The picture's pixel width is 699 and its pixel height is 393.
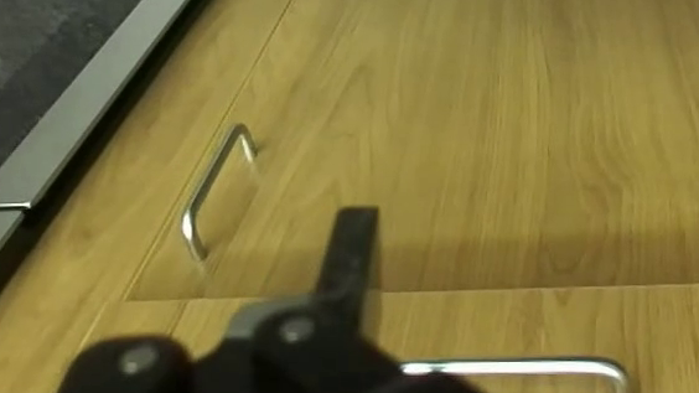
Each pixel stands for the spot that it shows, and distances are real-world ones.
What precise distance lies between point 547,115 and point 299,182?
0.546 ft

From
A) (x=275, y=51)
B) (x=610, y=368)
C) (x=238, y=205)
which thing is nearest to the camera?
(x=610, y=368)

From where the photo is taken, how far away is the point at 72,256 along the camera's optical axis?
1.891 feet

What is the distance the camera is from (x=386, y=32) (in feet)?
2.356

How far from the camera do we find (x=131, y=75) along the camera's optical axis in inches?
27.63

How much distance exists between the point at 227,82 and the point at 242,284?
23.5cm

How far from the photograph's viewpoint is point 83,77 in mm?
707

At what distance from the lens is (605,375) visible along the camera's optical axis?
15.40 inches

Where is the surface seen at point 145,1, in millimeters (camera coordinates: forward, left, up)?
(797, 175, 169)

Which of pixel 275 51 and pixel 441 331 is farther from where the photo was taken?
pixel 275 51

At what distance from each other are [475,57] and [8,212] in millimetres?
330

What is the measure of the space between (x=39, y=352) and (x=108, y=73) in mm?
261

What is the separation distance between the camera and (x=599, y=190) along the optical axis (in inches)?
20.31

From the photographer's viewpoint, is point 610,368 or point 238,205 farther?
point 238,205

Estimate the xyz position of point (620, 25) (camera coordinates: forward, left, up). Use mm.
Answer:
(654, -202, 127)

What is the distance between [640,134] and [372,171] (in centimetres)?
16.9

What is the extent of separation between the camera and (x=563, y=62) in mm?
632

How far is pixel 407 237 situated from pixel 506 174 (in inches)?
2.99

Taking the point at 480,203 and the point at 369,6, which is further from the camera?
the point at 369,6

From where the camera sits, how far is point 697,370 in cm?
38.9

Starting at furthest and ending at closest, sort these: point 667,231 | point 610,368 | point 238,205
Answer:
point 238,205
point 667,231
point 610,368

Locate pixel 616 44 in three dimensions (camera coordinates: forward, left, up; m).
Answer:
(0.634, -0.192, 0.110)

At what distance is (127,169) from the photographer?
63.9cm
